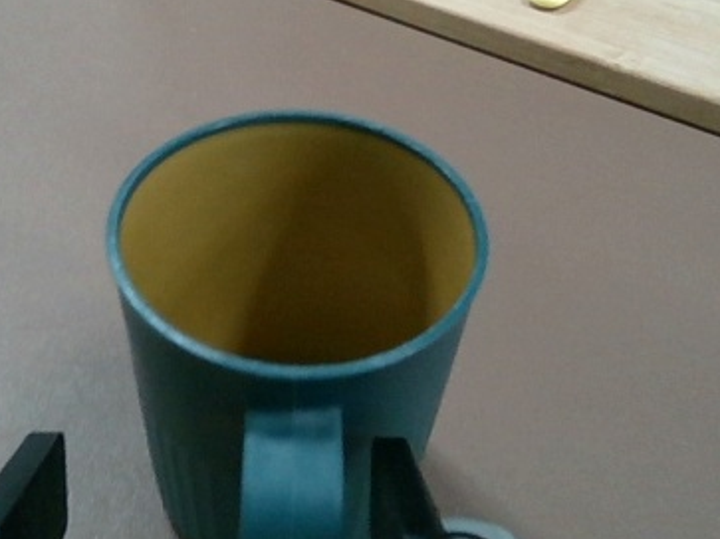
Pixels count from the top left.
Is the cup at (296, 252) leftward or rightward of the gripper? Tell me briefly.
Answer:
I'm going with right.
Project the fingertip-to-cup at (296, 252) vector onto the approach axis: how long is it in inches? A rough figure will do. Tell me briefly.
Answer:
2 in.
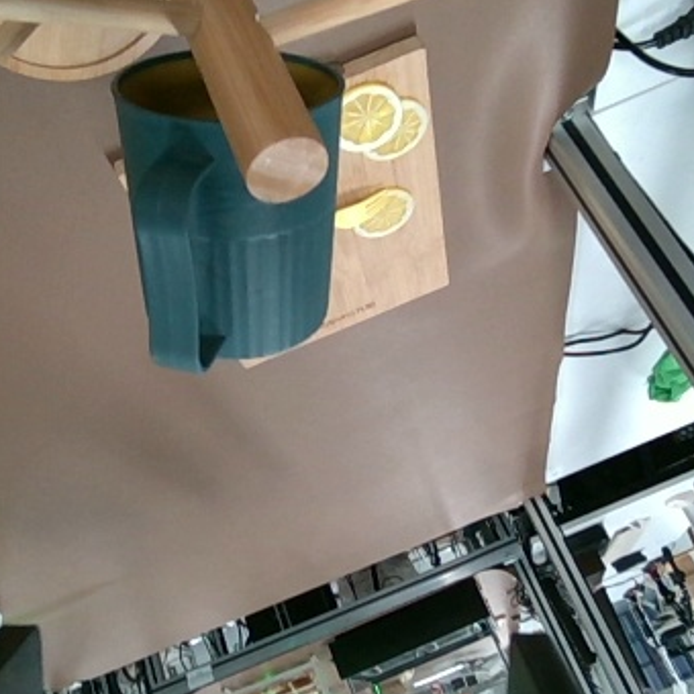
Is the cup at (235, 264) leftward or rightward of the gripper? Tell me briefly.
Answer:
I'm going with left.
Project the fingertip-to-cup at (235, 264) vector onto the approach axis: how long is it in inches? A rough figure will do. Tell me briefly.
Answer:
5 in.
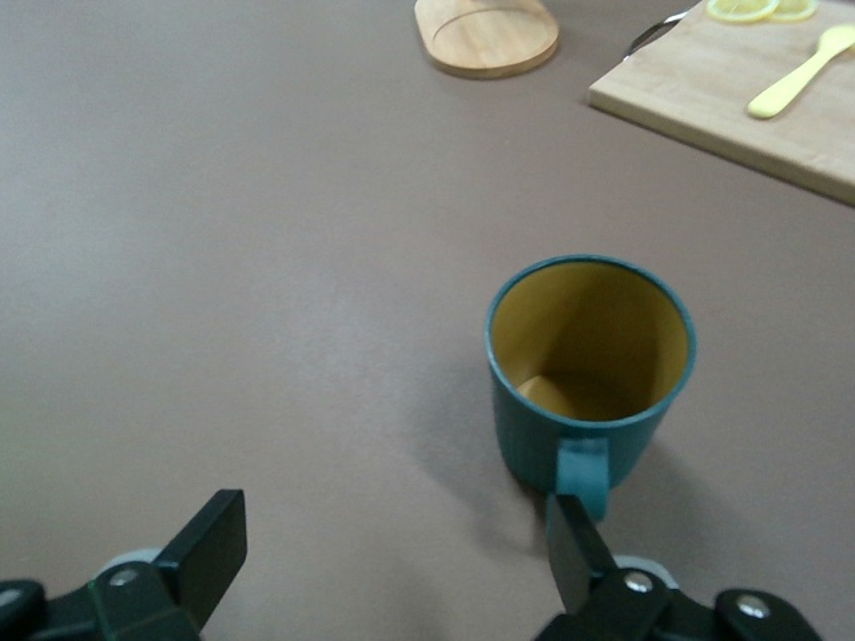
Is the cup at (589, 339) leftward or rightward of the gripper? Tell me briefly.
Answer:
I'm going with right.
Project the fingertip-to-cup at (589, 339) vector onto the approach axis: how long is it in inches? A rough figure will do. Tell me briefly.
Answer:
4 in.
